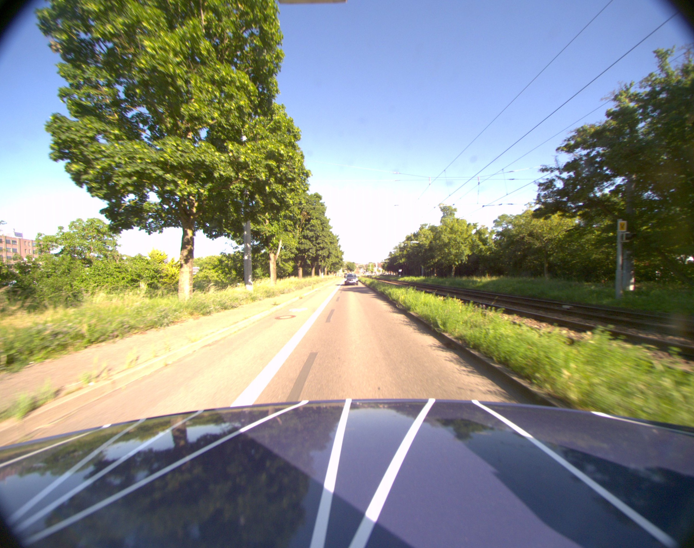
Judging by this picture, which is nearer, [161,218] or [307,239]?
[161,218]

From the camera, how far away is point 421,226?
61500 millimetres

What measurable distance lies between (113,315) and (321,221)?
27.2m

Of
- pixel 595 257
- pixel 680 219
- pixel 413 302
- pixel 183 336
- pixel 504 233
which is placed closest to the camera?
pixel 183 336

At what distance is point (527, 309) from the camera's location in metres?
10.3

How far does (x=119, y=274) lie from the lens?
2991cm

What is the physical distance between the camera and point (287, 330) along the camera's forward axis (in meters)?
7.66

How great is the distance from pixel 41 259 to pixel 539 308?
47898 millimetres

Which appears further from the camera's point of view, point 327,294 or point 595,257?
point 595,257

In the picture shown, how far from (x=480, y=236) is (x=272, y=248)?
36.5 metres

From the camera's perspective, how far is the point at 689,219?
1180 centimetres

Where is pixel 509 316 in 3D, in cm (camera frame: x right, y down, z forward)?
(600, 155, 897)

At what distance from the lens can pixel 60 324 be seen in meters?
5.68

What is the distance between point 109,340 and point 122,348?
28 centimetres

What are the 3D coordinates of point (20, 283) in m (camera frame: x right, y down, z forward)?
(-32.59, 0.93, 24.96)

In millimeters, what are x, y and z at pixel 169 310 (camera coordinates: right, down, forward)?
(-5957, 1217, 8308)

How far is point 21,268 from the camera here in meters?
27.9

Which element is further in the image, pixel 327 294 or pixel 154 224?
pixel 327 294

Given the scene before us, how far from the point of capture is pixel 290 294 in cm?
1943

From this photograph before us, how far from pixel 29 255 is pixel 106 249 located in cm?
812

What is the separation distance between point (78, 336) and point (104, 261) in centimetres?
3368

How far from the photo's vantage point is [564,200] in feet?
57.8

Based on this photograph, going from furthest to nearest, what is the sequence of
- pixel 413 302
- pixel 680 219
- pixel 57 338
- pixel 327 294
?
1. pixel 327 294
2. pixel 680 219
3. pixel 413 302
4. pixel 57 338
